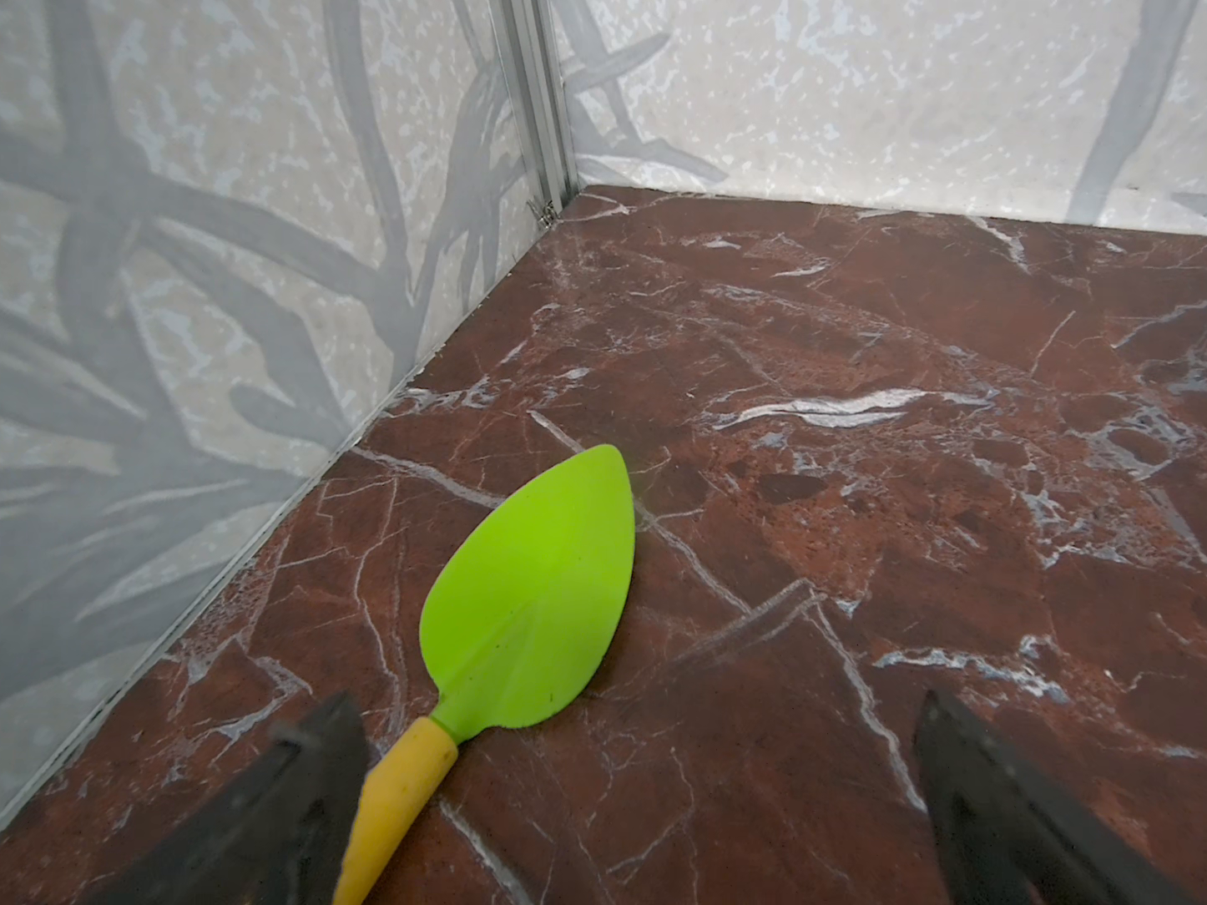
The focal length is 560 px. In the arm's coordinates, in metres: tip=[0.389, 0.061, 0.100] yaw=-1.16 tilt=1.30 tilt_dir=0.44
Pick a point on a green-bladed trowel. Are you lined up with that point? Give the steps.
Green-bladed trowel: pixel (535, 589)
Spot straight below the gripper: (668, 862)
Error right in the picture ≈ -0.045 m
Error up in the picture ≈ 0.074 m
Picture right, in the arm's axes = (cos(yaw), sin(yaw)) = (cos(-1.16), sin(-1.16)) = (0.399, -0.917)
Picture up, in the arm's axes = (-sin(yaw), cos(yaw)) = (0.917, 0.399)
Move = error right * picture right + error up * picture up = -0.045 * (0.399, -0.917) + 0.074 * (0.917, 0.399) = (0.050, 0.071) m
Goal = tip + move = (0.389, 0.061) + (0.050, 0.071) = (0.439, 0.132) m
Distance to move = sqrt(0.050^2 + 0.071^2) = 0.087 m
Lined up (within 0.02 m)? 0.087 >= 0.02, so no
